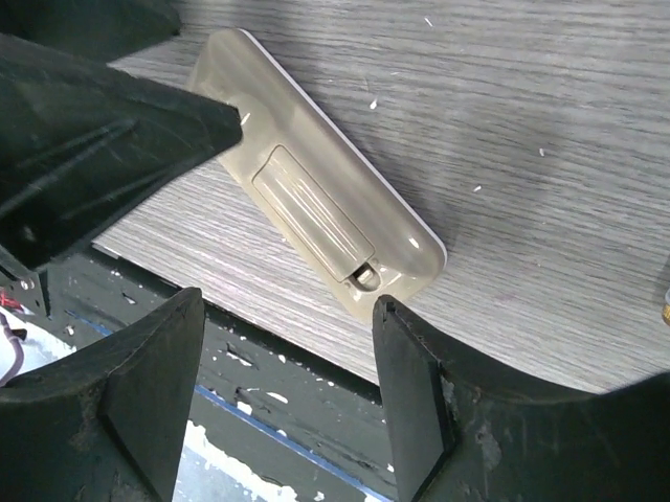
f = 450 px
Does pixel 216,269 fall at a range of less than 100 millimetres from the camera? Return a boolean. False
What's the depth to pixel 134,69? Looks like 22.5 centimetres.
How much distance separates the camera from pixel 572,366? Maybe 17.4 centimetres.
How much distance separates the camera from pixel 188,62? It's roughly 20.7 centimetres from the lens.
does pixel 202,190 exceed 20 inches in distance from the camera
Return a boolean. False
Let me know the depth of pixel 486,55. 15.0 centimetres from the camera.
